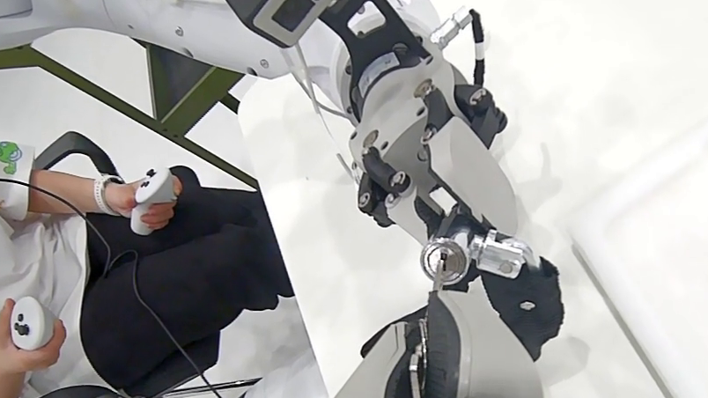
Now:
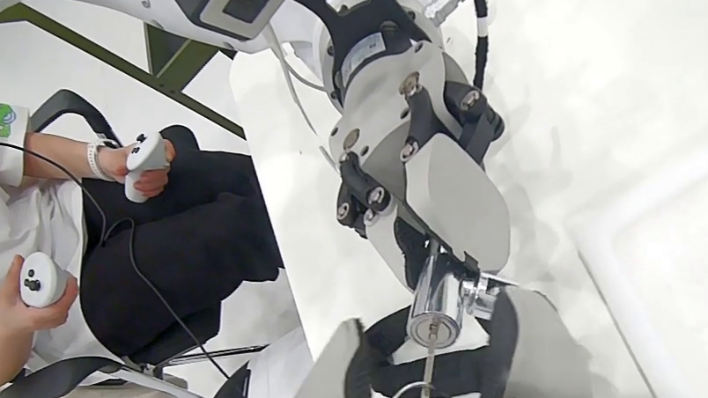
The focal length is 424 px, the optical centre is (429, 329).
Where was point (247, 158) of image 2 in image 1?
[251, 192]
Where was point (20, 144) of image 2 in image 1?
[26, 181]
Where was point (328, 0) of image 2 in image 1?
[349, 25]
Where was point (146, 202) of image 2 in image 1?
[151, 234]
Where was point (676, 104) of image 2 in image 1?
[651, 116]
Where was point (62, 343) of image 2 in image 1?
[58, 375]
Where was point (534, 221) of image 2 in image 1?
[530, 224]
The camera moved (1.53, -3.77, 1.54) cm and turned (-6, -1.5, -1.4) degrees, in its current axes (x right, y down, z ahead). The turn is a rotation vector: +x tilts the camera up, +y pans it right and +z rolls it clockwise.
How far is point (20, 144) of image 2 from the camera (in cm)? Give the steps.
In image 1: (26, 181)
Lens distortion: too large to triangulate
Depth by eye ≈ 66.6 cm
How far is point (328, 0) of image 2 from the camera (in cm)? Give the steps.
In image 1: (349, 25)
Lens distortion: too large to triangulate
Depth by eye ≈ 20.9 cm
